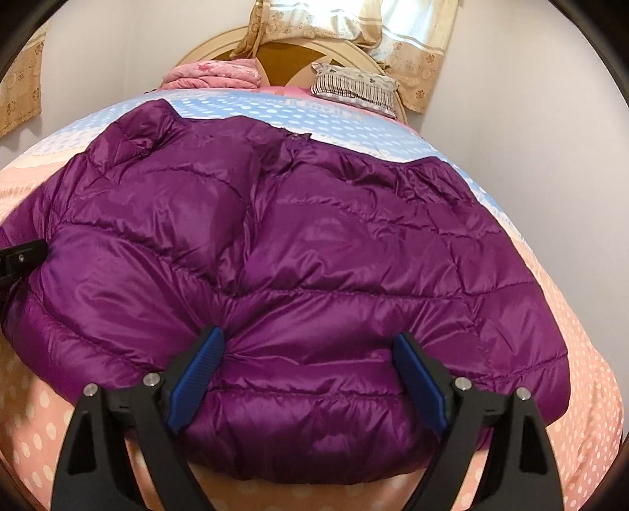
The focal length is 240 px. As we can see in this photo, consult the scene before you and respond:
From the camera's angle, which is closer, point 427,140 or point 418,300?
point 418,300

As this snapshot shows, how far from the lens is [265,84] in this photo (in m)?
1.320

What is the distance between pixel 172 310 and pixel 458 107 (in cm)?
218.2

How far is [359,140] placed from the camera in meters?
0.519

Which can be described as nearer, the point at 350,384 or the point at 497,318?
the point at 350,384

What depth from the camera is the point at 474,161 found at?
4.690ft

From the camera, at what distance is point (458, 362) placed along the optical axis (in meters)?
0.093

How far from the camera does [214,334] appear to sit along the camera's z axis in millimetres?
88

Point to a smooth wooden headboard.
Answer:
[283,55]

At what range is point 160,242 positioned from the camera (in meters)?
0.101

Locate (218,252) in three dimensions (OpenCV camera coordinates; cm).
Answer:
(-4.2, -0.8, 11.0)

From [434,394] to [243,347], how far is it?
0.075m

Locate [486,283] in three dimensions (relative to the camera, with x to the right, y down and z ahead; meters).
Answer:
(0.117, 0.010, 0.125)

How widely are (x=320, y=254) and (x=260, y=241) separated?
0.031m

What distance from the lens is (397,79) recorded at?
1276 millimetres

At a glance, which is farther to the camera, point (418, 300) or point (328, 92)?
point (328, 92)

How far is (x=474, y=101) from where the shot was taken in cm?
122.1

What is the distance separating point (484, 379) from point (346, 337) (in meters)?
0.077

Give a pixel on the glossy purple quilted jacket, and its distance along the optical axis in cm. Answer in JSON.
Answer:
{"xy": [307, 252], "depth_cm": 11.6}
